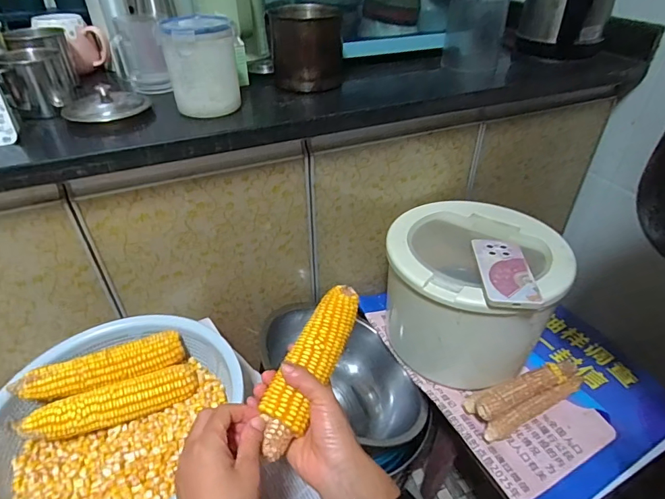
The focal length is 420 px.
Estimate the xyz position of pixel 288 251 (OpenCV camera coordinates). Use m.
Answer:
(-0.079, 0.004, 0.761)

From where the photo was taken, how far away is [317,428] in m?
0.398

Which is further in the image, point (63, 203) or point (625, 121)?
point (625, 121)

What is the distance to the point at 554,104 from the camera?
0.814 meters

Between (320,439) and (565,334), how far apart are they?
62.3 cm

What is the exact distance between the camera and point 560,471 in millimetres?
613

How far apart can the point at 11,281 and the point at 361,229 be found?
55.4cm

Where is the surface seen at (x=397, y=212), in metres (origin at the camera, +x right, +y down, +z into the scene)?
(0.125, -0.071, 0.810)

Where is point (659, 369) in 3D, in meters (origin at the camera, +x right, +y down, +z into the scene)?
(0.814, 0.298, 1.048)

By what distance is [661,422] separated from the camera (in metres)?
0.653

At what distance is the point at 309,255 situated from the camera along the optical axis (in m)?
0.785

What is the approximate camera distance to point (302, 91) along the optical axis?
69.3 centimetres

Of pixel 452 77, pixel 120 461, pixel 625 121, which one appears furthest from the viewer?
pixel 625 121

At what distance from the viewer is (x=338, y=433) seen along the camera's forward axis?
39.7 cm

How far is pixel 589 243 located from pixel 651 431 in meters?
0.550

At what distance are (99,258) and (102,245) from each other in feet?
0.074

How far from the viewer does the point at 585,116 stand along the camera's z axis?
34.01 inches

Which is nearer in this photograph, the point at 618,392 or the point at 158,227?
the point at 158,227

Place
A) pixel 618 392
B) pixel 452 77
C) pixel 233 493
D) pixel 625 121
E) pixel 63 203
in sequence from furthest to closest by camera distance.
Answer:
pixel 625 121 > pixel 452 77 > pixel 618 392 > pixel 63 203 > pixel 233 493

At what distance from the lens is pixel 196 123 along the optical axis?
0.625 meters

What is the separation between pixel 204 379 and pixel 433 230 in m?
0.461

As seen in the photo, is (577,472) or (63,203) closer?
(63,203)

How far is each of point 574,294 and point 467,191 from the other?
1.922 ft
